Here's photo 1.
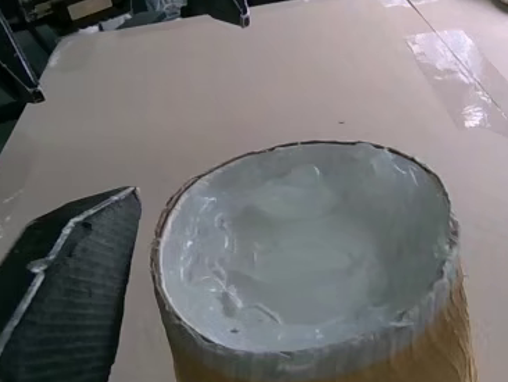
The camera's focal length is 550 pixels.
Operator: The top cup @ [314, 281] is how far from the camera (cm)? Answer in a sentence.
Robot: As far as I can tell, the top cup @ [314, 281] is 9.1 cm from the camera.
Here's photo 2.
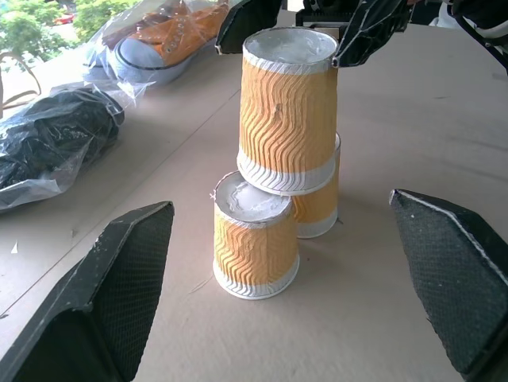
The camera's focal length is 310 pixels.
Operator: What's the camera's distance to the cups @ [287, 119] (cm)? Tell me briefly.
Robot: Measured from the camera, the cups @ [287, 119] are 18.3 cm away.
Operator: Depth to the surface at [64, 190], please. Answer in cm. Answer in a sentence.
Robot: Looking through the camera, the surface at [64, 190] is about 29.7 cm away.
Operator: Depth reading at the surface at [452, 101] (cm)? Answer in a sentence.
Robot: In this image, the depth of the surface at [452, 101] is roughly 43.0 cm.
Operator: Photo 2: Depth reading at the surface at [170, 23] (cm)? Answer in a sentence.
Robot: From where the picture was taken, the surface at [170, 23] is about 51.9 cm away.
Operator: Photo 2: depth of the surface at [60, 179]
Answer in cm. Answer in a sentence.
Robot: The distance between the camera and the surface at [60, 179] comes out to 29.4 cm.
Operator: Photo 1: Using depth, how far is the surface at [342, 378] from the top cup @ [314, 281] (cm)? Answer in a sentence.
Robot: The 3D distance between the surface at [342, 378] and the top cup @ [314, 281] comes to 1.6 cm.
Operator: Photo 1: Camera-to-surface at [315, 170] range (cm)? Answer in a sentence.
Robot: From the lens, the surface at [315, 170] is about 10.6 cm away.
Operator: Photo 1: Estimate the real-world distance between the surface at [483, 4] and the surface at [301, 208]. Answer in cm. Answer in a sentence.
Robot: As the crow flies, the surface at [483, 4] to the surface at [301, 208] is 52.2 cm.
